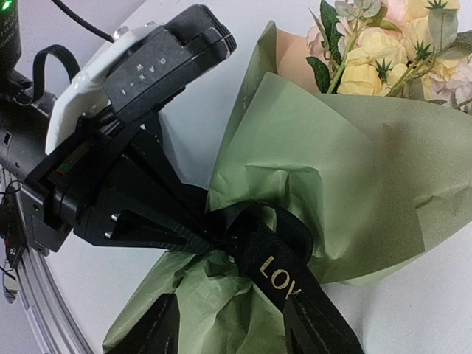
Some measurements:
Is the olive-green paper located at x=346, y=192 closer to the image's right edge than to its left edge?
A) no
B) yes
Answer:
B
If the arm reached for the image centre instead of the olive-green paper located at x=346, y=192, which way would it be off from the olive-green paper located at x=346, y=192, right or left?
A) left
B) right
Answer:
A
